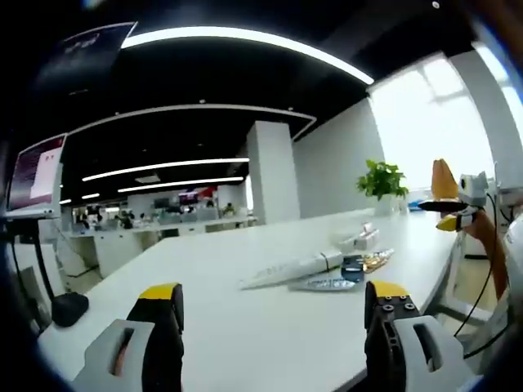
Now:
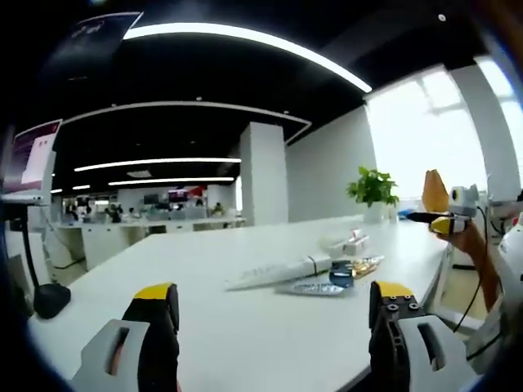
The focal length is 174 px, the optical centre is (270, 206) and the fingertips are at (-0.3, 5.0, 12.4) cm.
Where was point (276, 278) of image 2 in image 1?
[289, 276]
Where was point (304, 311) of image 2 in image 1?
[317, 307]
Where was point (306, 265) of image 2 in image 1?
[318, 262]
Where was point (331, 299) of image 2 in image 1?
[343, 294]
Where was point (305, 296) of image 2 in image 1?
[318, 292]
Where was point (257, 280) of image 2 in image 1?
[271, 278]
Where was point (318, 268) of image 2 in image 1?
[330, 264]
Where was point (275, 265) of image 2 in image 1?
[287, 262]
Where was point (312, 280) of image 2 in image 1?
[324, 276]
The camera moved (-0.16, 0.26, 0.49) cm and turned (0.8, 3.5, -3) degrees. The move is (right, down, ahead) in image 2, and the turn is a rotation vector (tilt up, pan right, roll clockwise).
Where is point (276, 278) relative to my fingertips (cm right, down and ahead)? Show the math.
Same point in image 1: (289, 276)
Lens distortion: small
Corrected for the turn = (289, 276) rotated by (-0.8, -3.5, 3) degrees = (275, 279)
Parallax in x = 275 - 276 = -1 px, too small to triangulate
Depth ≈ 26.3 cm
Right of the camera ≈ 1.0 cm
Down from the camera ≈ 11.7 cm
From the fingertips = (right, down, depth) - fingertips = (1.0, 11.7, 26.3) - (-0.3, 5.0, 12.4) = (1.3, 6.7, 13.9) cm
Between the fingers? no
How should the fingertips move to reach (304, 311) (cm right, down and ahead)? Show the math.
Same point in image 1: (317, 307)
Lens distortion: too large to triangulate
Depth ≈ 17.3 cm
Right of the camera ≈ 4.0 cm
Down from the camera ≈ 12.3 cm
From the fingertips = (right, down, depth) - fingertips = (4.0, 12.3, 17.3) - (-0.3, 5.0, 12.4) = (4.3, 7.3, 4.9) cm
Between the fingers? no
